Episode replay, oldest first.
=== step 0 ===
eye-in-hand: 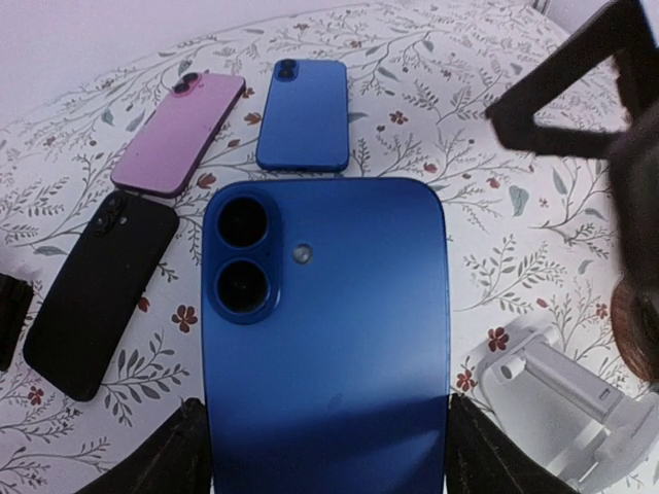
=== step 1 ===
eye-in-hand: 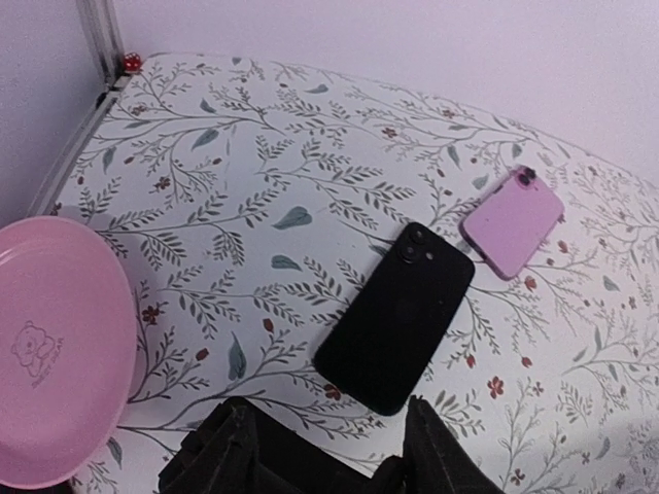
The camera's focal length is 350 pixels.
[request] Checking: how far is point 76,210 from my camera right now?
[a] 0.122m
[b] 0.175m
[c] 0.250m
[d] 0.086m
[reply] [c]
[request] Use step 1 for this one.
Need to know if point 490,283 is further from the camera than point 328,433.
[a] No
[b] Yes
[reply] [b]
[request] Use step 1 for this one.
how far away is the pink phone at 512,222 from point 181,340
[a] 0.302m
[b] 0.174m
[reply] [a]
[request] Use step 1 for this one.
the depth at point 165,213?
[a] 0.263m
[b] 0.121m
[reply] [a]
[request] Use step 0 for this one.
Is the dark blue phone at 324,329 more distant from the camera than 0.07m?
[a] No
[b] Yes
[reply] [b]
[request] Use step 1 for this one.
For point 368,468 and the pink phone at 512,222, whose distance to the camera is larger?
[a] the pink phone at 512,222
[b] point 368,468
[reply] [a]
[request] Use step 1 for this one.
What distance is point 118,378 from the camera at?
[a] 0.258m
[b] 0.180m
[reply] [b]
